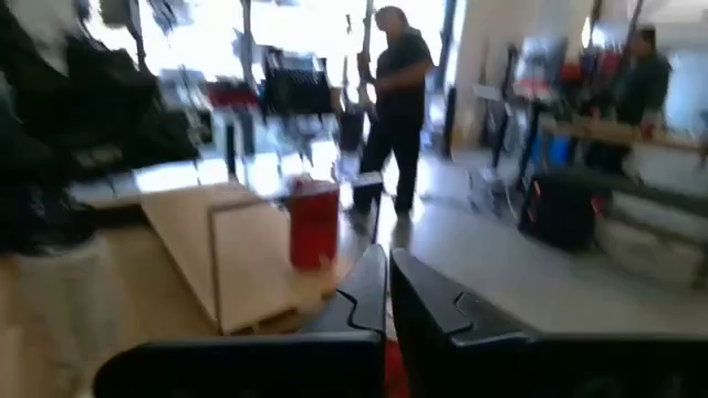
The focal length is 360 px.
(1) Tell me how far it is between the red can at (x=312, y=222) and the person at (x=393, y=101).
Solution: ~1.98 metres
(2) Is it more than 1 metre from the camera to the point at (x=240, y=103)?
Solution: Yes
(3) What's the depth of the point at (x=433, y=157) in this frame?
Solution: ~4.92 metres
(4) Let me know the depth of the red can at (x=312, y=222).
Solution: ~0.43 metres
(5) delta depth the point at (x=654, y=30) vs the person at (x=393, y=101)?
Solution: ~0.58 metres
